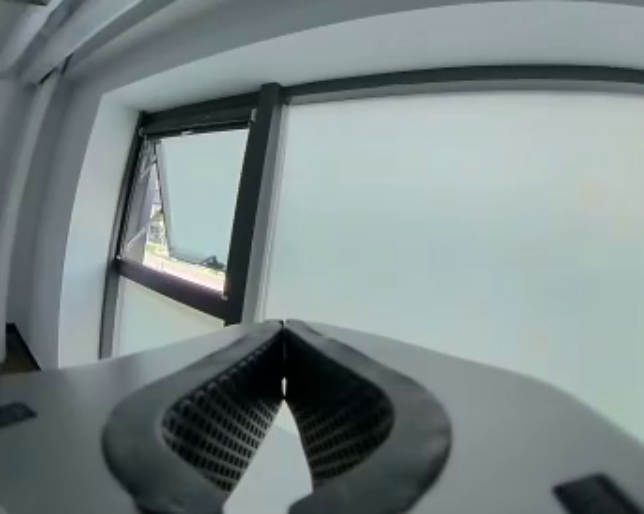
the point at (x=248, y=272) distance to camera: 38.1 inches
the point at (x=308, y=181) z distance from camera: 38.0 inches
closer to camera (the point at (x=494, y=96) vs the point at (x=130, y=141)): the point at (x=494, y=96)
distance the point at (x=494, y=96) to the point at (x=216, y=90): 40.8 inches
